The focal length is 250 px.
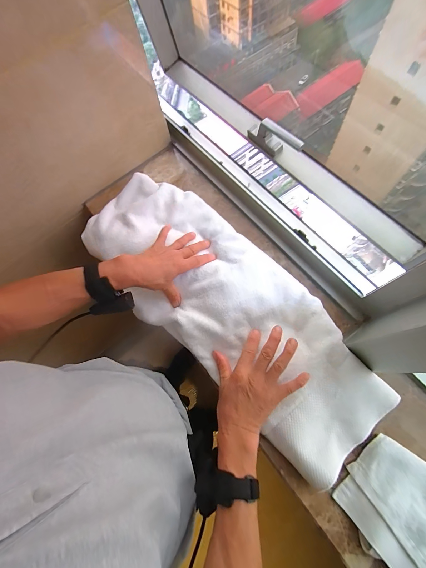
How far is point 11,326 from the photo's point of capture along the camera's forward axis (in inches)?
13.46

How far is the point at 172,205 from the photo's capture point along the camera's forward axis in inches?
21.80

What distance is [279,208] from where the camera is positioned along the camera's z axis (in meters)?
0.56

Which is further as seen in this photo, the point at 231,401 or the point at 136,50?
the point at 136,50

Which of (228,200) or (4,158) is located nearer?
(4,158)

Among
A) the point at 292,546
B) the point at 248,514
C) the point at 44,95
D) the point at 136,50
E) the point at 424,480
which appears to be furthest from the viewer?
the point at 292,546

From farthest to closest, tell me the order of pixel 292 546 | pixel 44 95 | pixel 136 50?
pixel 292 546 > pixel 136 50 > pixel 44 95

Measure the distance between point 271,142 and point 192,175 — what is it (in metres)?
0.20

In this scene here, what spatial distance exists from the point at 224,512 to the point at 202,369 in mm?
952

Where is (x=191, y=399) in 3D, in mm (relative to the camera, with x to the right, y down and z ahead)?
(-105, 569, 1217)

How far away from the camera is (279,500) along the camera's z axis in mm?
1082

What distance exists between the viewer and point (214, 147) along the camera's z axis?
64.8cm

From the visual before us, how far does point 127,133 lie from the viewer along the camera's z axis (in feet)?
1.85

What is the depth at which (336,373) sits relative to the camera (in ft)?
1.30

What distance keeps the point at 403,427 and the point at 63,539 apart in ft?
1.58

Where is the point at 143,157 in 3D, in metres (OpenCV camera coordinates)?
(-0.175, -0.322, 0.627)

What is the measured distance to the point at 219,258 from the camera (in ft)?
1.68

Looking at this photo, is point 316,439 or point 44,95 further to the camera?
point 44,95

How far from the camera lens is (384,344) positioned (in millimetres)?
326

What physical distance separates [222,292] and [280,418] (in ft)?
0.75

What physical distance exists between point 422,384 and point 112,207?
701mm

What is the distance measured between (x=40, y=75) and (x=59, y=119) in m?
0.07

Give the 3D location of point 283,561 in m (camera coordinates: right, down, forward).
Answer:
(0.272, 1.076, 0.958)
